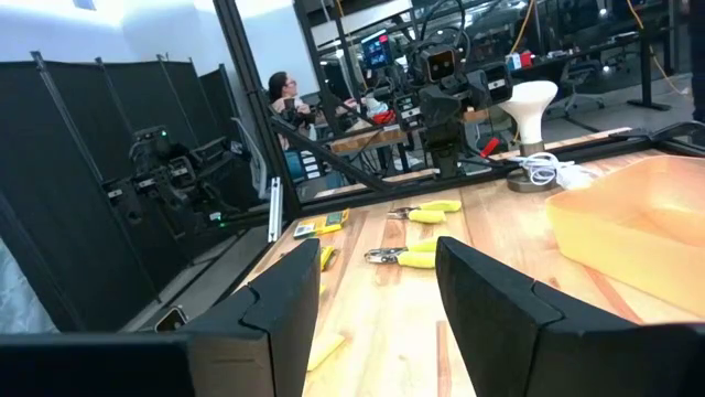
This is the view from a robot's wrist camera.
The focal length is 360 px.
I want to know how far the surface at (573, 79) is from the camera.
403 centimeters
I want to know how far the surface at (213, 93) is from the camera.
350 centimeters
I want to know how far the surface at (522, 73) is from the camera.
347 centimeters
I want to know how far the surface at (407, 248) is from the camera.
52 centimeters
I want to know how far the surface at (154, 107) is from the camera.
290 centimeters
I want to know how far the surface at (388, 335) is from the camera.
38 centimeters
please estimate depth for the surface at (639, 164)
44 centimeters
